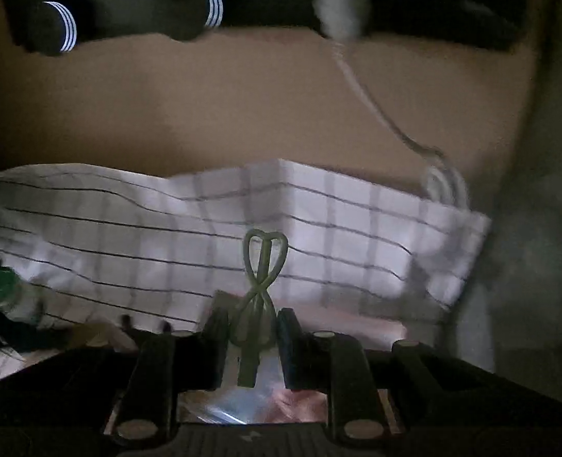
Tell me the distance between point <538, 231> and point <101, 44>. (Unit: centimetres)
I get 41.5cm.
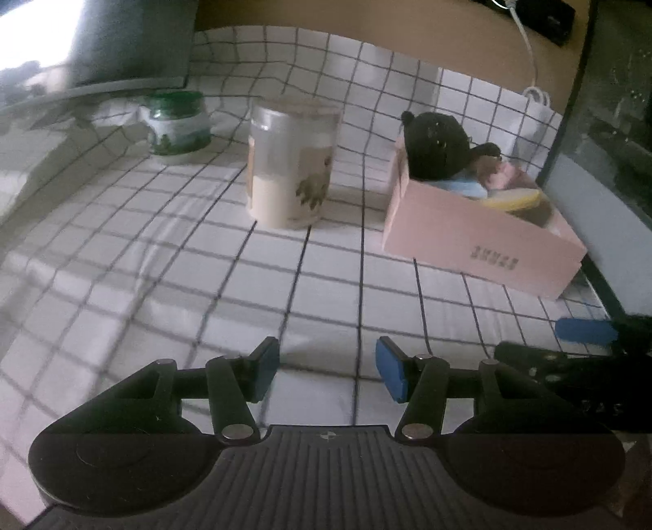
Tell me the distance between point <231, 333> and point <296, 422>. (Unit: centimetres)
I get 6.6cm.
